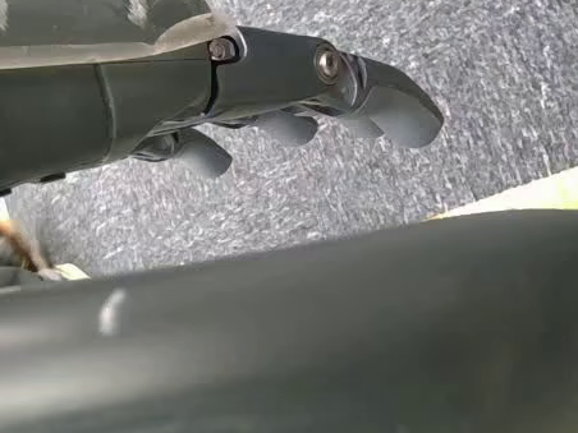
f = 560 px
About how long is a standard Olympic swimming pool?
50 metres

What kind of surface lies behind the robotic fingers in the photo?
A speckled grey carpet

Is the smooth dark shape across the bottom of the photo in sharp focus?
No, it looks soft and blurry.

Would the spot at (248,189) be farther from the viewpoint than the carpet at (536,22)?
yes

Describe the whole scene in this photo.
A dark robotic hand with grey fingertips reaches in from the left over a speckled floor covering. A smooth, dark rounded shape fills the bottom of the view, and pale yellow patches show at the right and left edges.

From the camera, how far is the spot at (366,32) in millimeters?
around 757 millimetres

